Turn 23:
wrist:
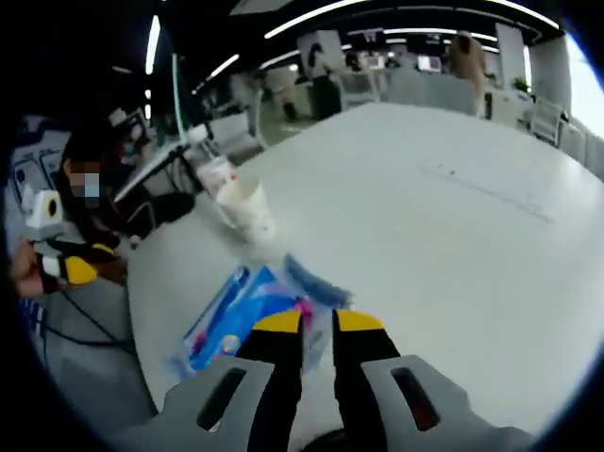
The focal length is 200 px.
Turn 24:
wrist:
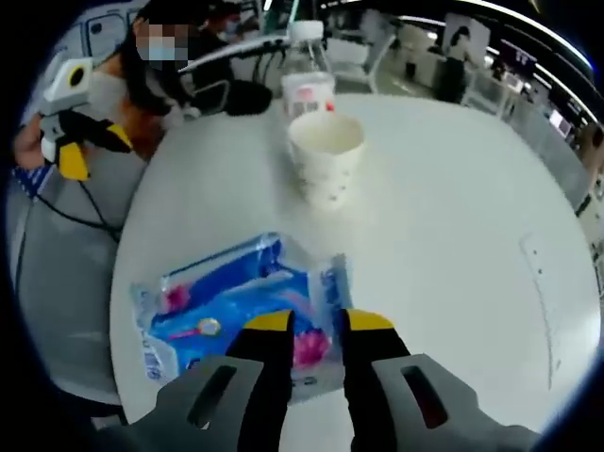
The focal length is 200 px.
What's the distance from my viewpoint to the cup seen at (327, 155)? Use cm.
14.0 cm
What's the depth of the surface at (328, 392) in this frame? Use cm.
11.2 cm
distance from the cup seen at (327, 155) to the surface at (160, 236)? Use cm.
21.1 cm
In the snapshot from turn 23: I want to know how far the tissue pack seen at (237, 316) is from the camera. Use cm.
16.7 cm
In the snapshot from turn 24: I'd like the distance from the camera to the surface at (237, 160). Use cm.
26.3 cm
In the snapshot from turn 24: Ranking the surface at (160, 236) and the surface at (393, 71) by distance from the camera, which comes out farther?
The surface at (393, 71)
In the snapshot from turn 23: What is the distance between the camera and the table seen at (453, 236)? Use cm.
20.7 cm
